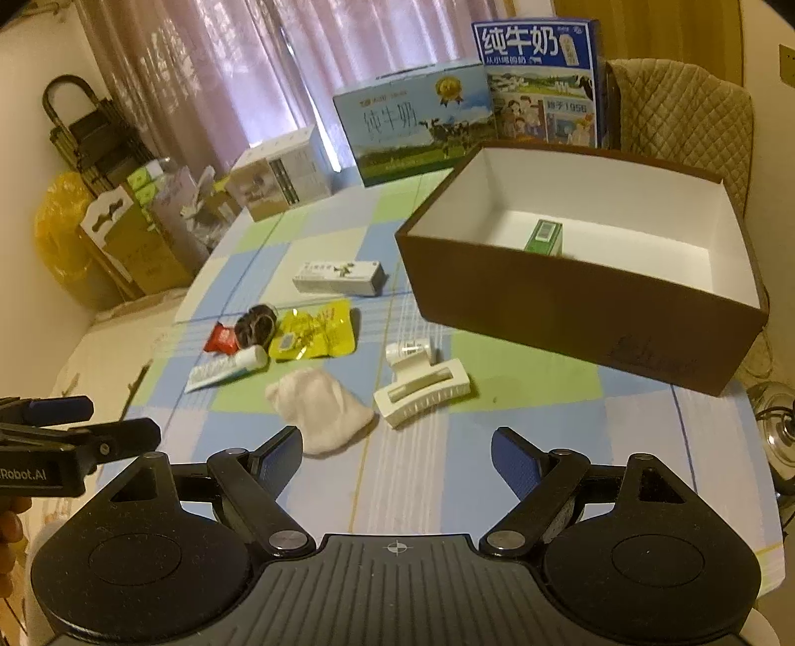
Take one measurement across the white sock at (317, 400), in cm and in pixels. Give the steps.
Real size ≈ 8.4 cm
Edges: (297, 370), (347, 444)
Apparent size = √((347 − 297)² + (444 − 370)²) = 89 px
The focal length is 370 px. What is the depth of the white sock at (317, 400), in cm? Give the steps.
Depth = focal length × real size ÷ apparent size = 370 × 8.4 ÷ 89 = 34.9 cm
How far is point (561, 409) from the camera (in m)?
0.31
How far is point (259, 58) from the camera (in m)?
1.18
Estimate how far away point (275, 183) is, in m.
0.67
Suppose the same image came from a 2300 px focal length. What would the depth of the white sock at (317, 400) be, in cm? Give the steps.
Depth = focal length × real size ÷ apparent size = 2300 × 8.4 ÷ 89 = 217.1 cm
